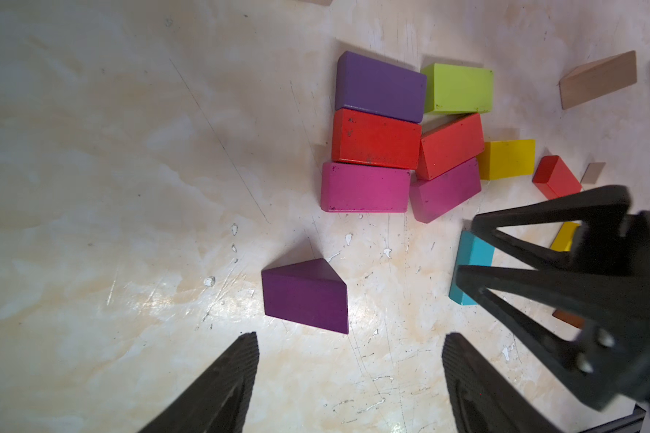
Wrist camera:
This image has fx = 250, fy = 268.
[request] I need to line up with the yellow block seen at (x=506, y=159). How far sideways? No need to be exact.
[reply] right by 0.14 meters
[request] Vertical offset of the purple block seen at (x=380, y=88) w.r.t. gripper axis, tool frame. No need to be exact.
[reply] up by 0.08 meters
[request] Operator question: is the purple block seen at (x=380, y=88) on the right of the gripper? (Y/N)
[reply] Y
[request] Say whether the arm needs to shift left or right to align with the magenta block seen at (x=441, y=194).
[reply] right
